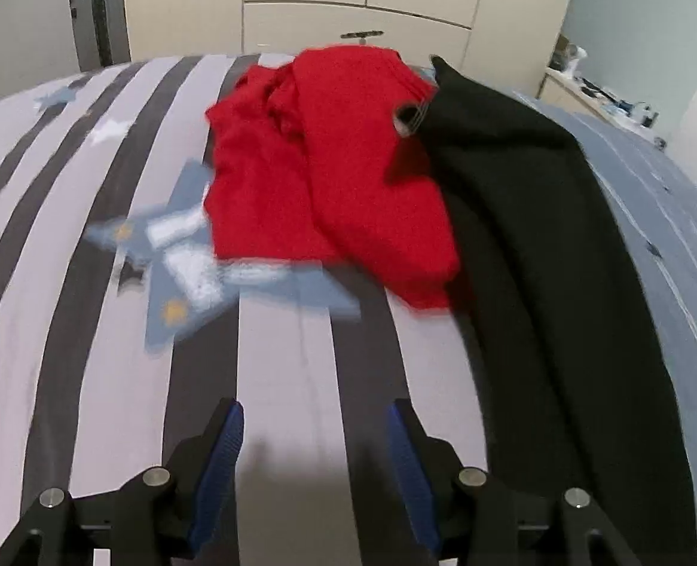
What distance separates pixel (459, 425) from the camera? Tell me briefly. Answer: The estimated depth of pixel (459, 425) from the camera is 18.1 centimeters.
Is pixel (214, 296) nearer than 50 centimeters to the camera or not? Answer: yes
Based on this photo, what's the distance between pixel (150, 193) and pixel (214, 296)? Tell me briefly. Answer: From pixel (150, 193) to pixel (214, 296) it is 11.9 centimeters.
